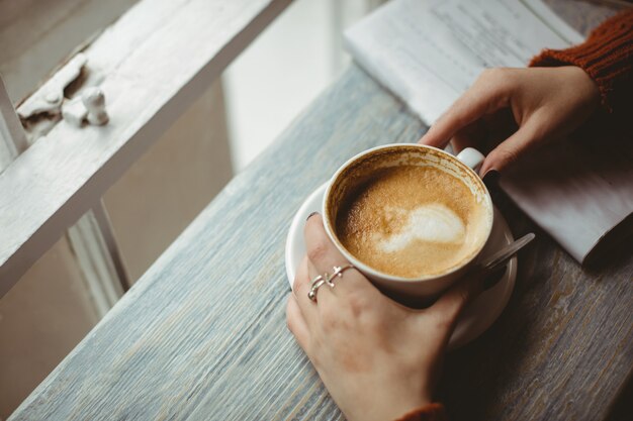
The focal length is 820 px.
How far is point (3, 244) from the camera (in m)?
0.526
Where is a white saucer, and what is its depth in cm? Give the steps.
Position in the image: (469, 315)
Opposite edges: (291, 228), (508, 299)
Size in pixels = sqrt((508 - 291)^2 + (299 - 228)^2) = 228 px
True size ≈ 14.1 cm
Depth = focal length * true size / size in pixels = 820 * 14.1 / 228 = 50.7 cm
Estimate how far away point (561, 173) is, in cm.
57.1
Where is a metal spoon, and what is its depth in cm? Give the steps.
Position in the image: (501, 260)
Opposite edges: (483, 282), (532, 232)
Size in pixels = sqrt((532 - 483)^2 + (282 - 232)^2) = 70 px
True size ≈ 4.2 cm
Depth = focal length * true size / size in pixels = 820 * 4.2 / 70 = 49.2 cm
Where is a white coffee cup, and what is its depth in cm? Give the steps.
Position in the image: (422, 158)
Opposite edges: (408, 143), (416, 305)
Size in pixels = sqrt((416 - 408)^2 + (305 - 143)^2) = 162 px
True size ≈ 9.9 cm
Depth = focal length * true size / size in pixels = 820 * 9.9 / 162 = 50.1 cm
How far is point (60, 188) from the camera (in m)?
0.554
